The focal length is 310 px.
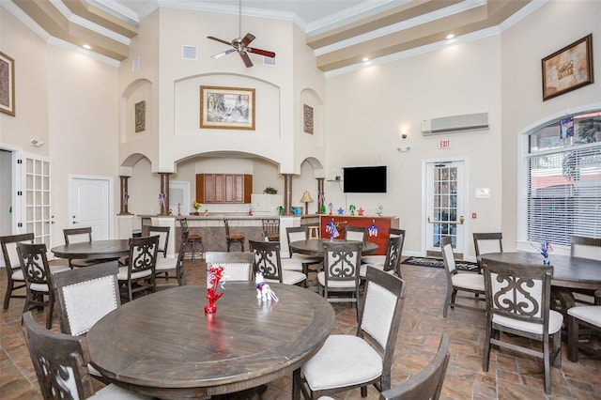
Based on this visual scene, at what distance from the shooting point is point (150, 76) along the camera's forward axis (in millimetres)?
7203

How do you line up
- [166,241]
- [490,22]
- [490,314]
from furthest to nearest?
[490,22]
[166,241]
[490,314]

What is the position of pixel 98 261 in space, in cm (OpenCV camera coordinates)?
(-284, 86, 434)

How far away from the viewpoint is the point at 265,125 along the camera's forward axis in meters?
7.54

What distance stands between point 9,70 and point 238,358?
23.7 ft

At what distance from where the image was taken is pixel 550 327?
2.35 metres

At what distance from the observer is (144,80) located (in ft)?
24.5

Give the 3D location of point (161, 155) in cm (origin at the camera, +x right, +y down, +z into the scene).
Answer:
(-316, -102, 705)

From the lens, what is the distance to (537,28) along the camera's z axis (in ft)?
17.4

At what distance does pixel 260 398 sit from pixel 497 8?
7.25m

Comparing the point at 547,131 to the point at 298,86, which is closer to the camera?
the point at 547,131

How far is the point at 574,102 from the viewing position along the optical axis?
4.56 meters

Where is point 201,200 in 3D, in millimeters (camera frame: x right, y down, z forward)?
(-3045, 14, 9500)

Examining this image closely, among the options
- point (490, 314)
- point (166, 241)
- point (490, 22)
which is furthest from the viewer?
point (490, 22)

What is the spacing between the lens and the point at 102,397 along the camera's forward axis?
142 centimetres

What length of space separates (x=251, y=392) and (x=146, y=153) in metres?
6.57

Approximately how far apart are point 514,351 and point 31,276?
4978mm

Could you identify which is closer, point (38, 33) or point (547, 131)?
point (547, 131)

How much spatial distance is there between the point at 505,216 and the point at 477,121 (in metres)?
2.03

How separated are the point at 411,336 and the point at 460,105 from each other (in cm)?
560

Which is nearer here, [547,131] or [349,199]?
[547,131]

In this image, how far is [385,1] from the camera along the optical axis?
21.6 feet

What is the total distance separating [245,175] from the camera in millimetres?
9719
